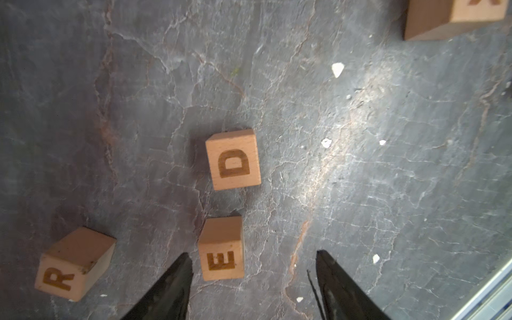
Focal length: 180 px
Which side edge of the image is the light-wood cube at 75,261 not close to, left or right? Right
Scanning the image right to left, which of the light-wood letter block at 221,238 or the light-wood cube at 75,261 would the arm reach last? The light-wood cube
